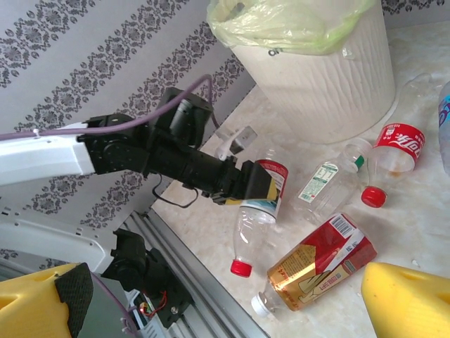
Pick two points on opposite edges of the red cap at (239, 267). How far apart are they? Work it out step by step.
Actual size ≈ 3.1 cm
Edges: (231, 265), (251, 272)
Size in the image = √((251 − 231)² + (272 − 265)²) = 21 px
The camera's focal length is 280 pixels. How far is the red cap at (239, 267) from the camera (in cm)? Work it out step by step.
Depth = focal length × actual size ÷ size in the image = 280 × 3.1 ÷ 21 = 41.3 cm
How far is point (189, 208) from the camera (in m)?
0.690
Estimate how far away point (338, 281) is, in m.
0.364
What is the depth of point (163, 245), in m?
0.665
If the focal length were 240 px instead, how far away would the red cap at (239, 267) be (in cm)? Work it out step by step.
Depth = focal length × actual size ÷ size in the image = 240 × 3.1 ÷ 21 = 35.4 cm
